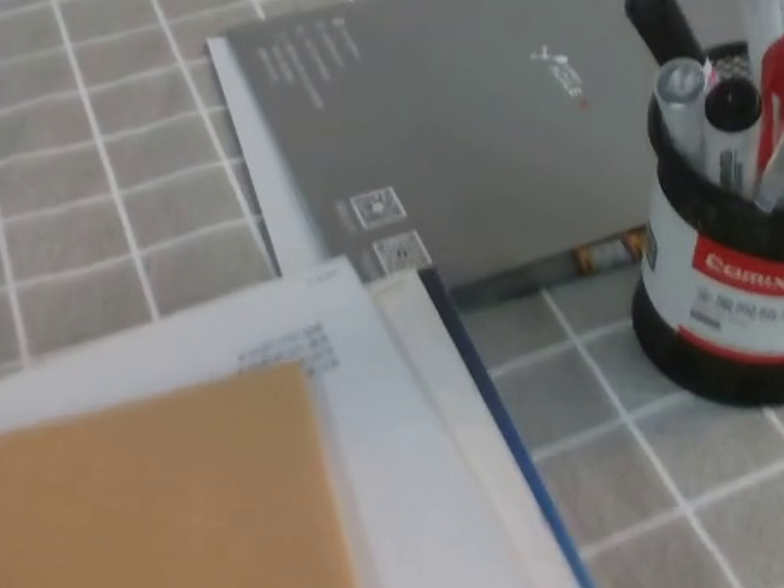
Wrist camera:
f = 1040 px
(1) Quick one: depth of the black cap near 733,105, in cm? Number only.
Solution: 32.1
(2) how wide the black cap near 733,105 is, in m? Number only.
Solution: 0.016
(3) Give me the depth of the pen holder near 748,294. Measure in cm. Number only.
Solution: 34.0
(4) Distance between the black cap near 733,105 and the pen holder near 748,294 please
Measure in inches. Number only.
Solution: 2.5
